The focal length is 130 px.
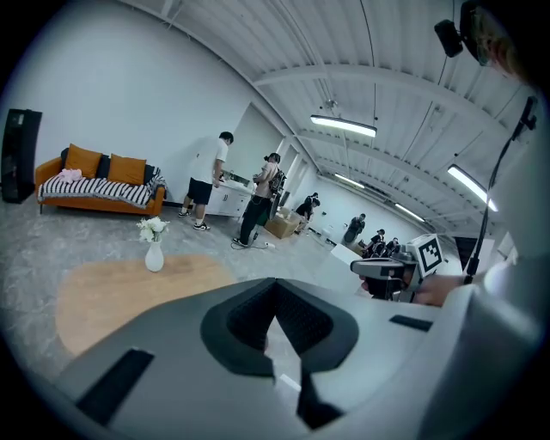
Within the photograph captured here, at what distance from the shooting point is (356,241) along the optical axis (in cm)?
481.3

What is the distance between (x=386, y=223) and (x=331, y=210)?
7.798 feet

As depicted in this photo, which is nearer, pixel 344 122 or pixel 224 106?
pixel 344 122

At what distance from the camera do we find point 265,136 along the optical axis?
2.891 meters

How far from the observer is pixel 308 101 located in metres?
1.921

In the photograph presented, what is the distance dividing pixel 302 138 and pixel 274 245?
313.5cm

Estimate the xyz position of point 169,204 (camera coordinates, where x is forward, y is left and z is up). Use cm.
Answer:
(197.6, 186.4, 24.2)

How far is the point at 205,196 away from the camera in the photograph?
1764 millimetres

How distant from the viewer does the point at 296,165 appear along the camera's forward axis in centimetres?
441.6

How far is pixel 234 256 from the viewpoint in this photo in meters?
1.746

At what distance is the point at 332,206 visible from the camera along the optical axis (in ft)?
17.616

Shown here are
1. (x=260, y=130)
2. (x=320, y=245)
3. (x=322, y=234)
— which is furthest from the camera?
(x=322, y=234)

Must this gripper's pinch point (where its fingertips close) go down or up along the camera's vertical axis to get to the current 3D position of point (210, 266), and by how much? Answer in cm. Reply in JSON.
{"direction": "down", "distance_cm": 28.5}

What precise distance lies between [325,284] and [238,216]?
2.335 meters

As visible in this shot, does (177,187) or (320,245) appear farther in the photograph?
(320,245)

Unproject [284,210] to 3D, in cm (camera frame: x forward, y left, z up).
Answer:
(355.6, -32.6, 18.1)

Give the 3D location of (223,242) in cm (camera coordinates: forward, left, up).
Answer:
(190.6, 77.1, -39.0)

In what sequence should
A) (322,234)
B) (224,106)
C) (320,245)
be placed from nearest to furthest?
1. (224,106)
2. (320,245)
3. (322,234)

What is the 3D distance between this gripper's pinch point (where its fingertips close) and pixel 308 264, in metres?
2.736

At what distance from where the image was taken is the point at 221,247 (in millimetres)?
1799

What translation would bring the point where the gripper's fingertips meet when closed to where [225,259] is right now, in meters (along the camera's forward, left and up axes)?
(1.489, 0.629, -0.504)

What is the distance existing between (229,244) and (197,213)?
2.269 feet

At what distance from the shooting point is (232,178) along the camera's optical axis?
2.869m

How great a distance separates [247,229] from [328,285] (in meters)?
1.708

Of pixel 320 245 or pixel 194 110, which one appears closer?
pixel 194 110

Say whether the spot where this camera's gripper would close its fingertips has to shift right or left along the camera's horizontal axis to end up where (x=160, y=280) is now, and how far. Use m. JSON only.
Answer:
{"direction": "left", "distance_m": 0.600}

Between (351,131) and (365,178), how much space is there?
87.29 inches
